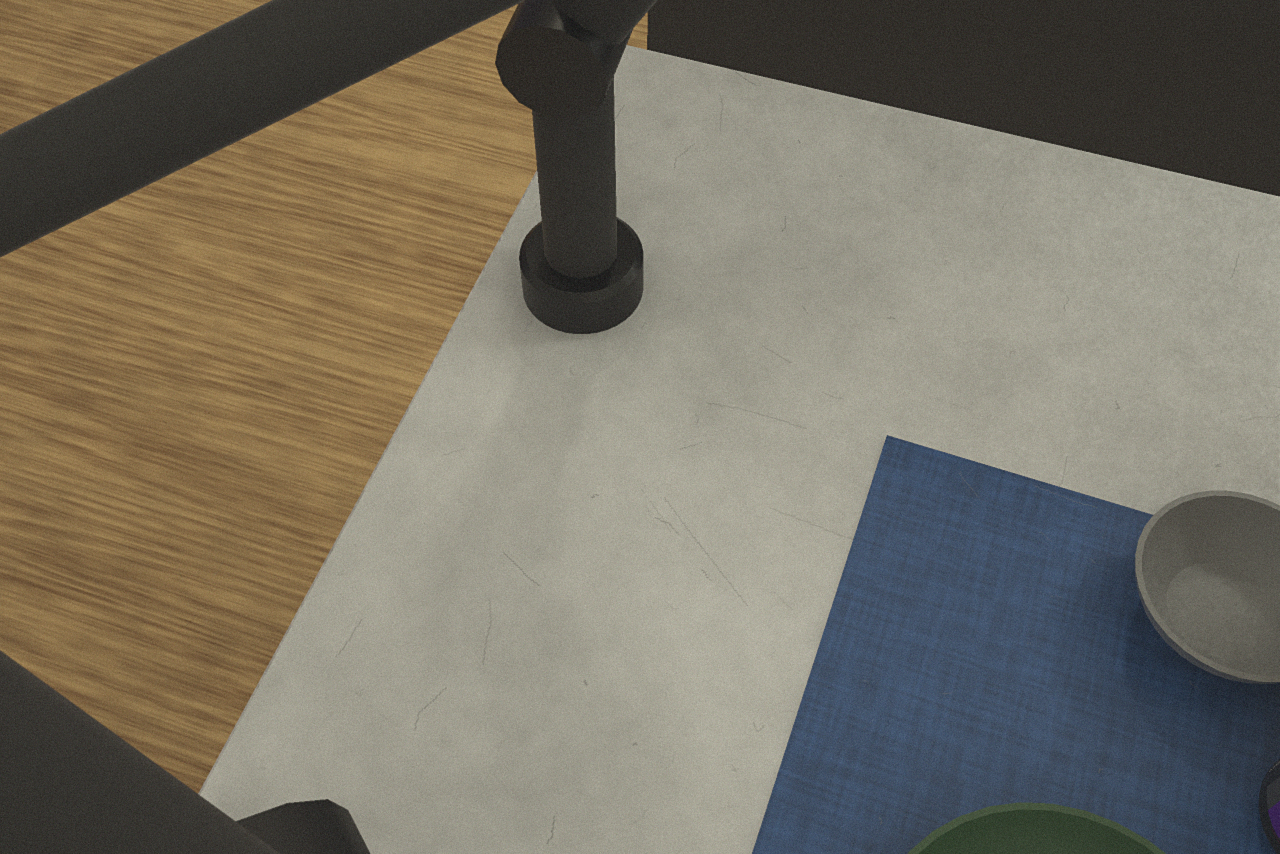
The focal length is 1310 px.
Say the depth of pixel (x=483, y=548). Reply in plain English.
The camera depth at pixel (x=483, y=548) is 25.9 inches.
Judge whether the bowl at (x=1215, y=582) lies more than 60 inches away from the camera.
No
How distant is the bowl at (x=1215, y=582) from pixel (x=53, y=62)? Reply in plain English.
The vector from pixel (x=53, y=62) to the bowl at (x=1215, y=582) has a length of 69.5 inches.
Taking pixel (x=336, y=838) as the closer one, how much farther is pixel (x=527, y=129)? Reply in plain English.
The distance from the camera to pixel (x=527, y=129) exceeds that to pixel (x=336, y=838) by 54.2 inches.
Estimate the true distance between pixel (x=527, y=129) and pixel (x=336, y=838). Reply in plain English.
Pixel (x=527, y=129) and pixel (x=336, y=838) are 58.2 inches apart.
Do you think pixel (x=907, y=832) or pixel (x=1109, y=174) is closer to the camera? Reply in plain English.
Of the two, pixel (x=907, y=832) and pixel (x=1109, y=174), the one nearest the camera is pixel (x=907, y=832).
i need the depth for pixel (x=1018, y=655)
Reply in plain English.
Pixel (x=1018, y=655) appears at a camera distance of 24.6 inches.
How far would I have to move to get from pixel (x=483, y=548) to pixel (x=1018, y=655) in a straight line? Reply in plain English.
As the crow flies, pixel (x=483, y=548) to pixel (x=1018, y=655) is 10.4 inches.
